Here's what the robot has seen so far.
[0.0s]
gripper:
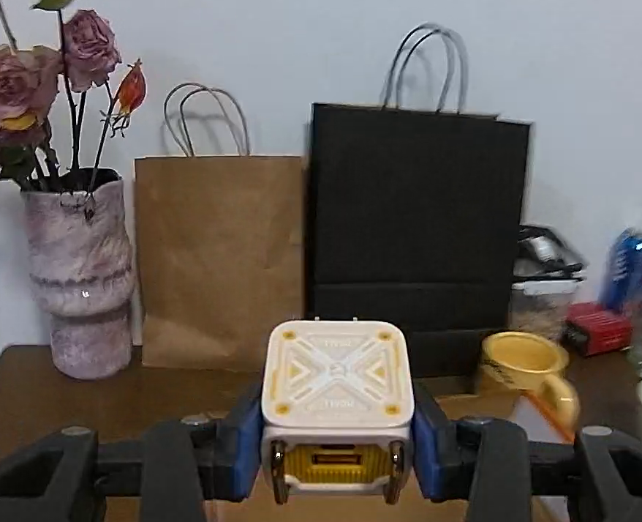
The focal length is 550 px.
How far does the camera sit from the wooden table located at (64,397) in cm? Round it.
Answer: Roughly 59 centimetres.
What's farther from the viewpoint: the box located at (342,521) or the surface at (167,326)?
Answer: The surface at (167,326).
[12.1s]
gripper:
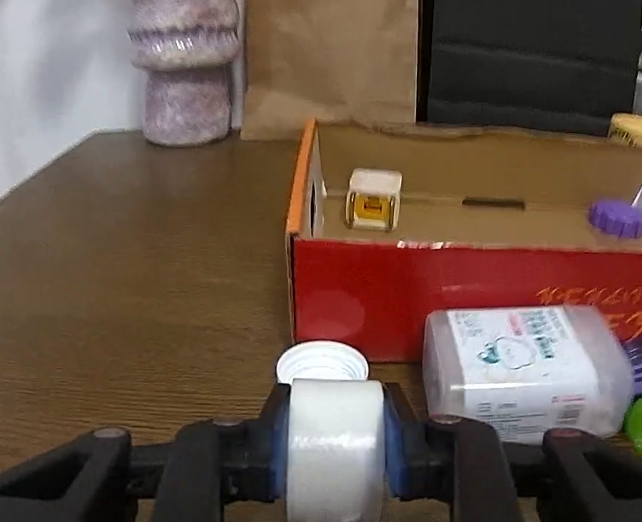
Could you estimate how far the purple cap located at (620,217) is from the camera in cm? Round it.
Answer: Roughly 41 centimetres.
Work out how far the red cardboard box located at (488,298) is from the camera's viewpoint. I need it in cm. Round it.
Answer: Roughly 25 centimetres.
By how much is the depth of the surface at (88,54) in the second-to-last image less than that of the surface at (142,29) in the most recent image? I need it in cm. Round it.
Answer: 11 centimetres.
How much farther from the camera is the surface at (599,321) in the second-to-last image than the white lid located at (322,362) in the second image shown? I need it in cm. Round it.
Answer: 51 centimetres.
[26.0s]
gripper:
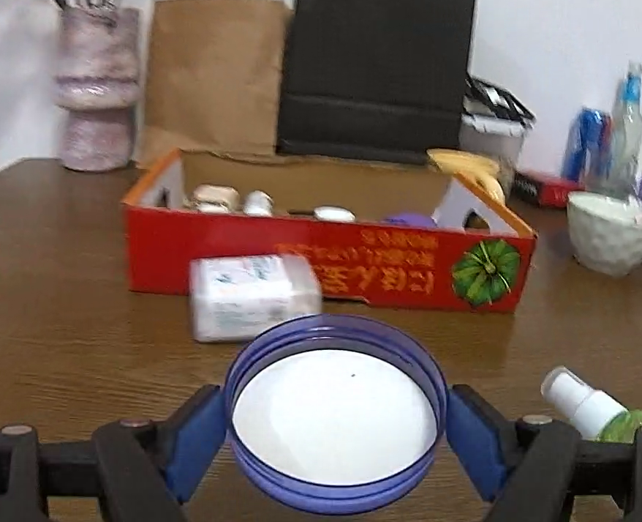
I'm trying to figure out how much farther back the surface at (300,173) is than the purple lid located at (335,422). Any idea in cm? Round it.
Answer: Roughly 46 centimetres.
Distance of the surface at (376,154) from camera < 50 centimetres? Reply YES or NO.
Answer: NO.
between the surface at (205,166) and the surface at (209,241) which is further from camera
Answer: The surface at (205,166).
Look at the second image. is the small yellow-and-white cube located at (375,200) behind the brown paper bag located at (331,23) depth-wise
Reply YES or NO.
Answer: NO.
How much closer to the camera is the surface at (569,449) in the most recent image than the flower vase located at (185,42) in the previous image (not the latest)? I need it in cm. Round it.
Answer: 46 centimetres.
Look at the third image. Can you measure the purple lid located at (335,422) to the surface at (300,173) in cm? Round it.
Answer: Roughly 48 centimetres.
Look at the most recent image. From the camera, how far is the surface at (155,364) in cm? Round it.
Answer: Roughly 33 centimetres.
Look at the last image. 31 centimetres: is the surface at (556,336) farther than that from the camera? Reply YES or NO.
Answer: YES.
